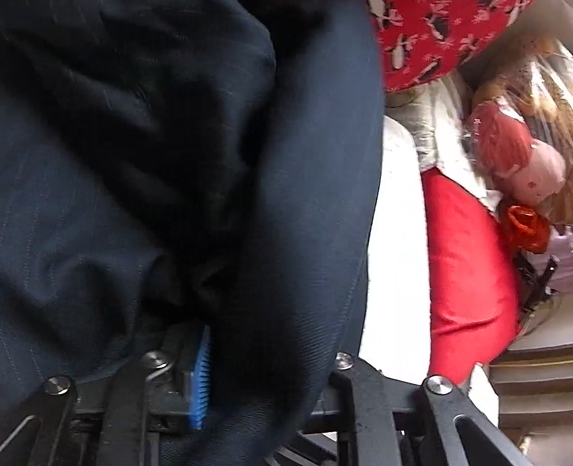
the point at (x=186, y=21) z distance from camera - 0.10 m
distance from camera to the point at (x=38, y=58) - 0.09 m
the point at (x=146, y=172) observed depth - 0.11 m
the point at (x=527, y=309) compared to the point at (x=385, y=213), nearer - the point at (x=385, y=213)
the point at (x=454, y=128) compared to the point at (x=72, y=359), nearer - the point at (x=72, y=359)
